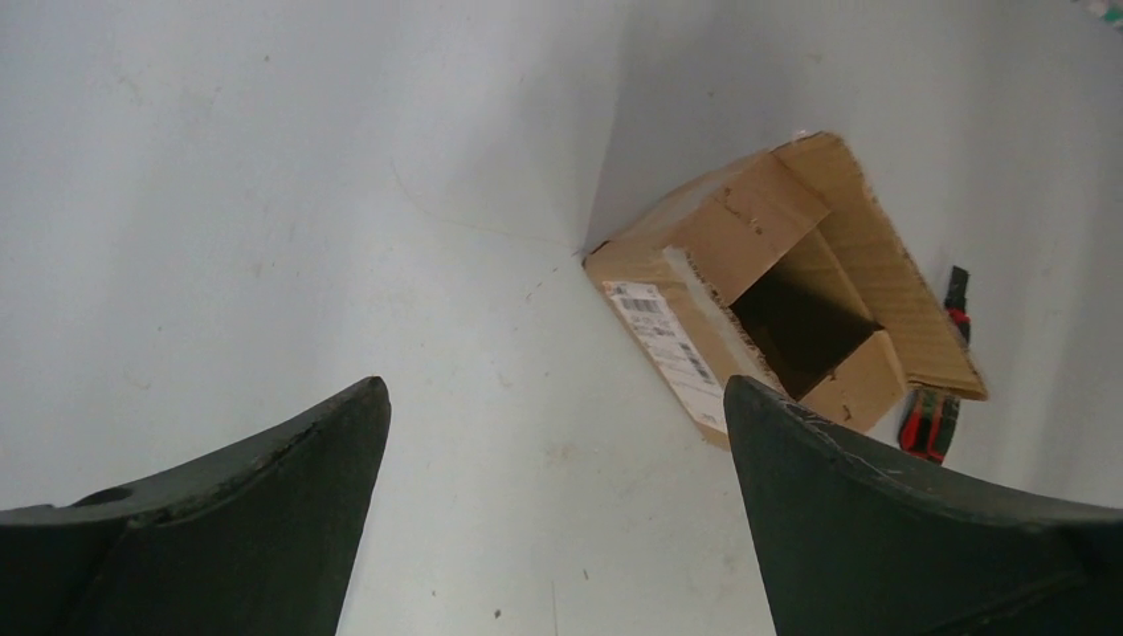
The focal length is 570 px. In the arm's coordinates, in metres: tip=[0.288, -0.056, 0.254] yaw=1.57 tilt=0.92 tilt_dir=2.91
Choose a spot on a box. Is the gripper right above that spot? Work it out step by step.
Box: pixel (781, 290)
Spot straight below the gripper: (453, 346)
Offset right in the picture ~ 0.213 m
Offset up in the picture ~ 0.038 m
Picture right, in the arm's axes = (cos(yaw), sin(yaw)) = (cos(1.57), sin(1.57)) = (0.001, 1.000)
Picture up, in the arm's axes = (-sin(yaw), cos(yaw)) = (-1.000, 0.001)
Move = offset right * picture right + offset up * picture up = 0.213 * (0.001, 1.000) + 0.038 * (-1.000, 0.001) = (-0.038, 0.213) m
Goal = tip + move = (0.288, -0.056) + (-0.038, 0.213) = (0.250, 0.157) m
Distance to move = sqrt((-0.038)**2 + 0.213**2) = 0.216 m
Lined up (within 0.02 m)? 0.216 >= 0.02, so no
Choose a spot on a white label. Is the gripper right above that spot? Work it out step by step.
White label: pixel (637, 298)
Spot straight below the gripper: (453, 346)
Offset right in the picture ~ 0.109 m
Offset up in the picture ~ 0.031 m
Picture right, in the arm's axes = (cos(yaw), sin(yaw)) = (cos(1.57), sin(1.57)) = (0.001, 1.000)
Picture up, in the arm's axes = (-sin(yaw), cos(yaw)) = (-1.000, 0.001)
Move = offset right * picture right + offset up * picture up = 0.109 * (0.001, 1.000) + 0.031 * (-1.000, 0.001) = (-0.031, 0.109) m
Goal = tip + move = (0.288, -0.056) + (-0.031, 0.109) = (0.257, 0.053) m
Distance to move = sqrt((-0.031)**2 + 0.109**2) = 0.113 m
Lined up (within 0.02 m)? 0.113 >= 0.02, so no
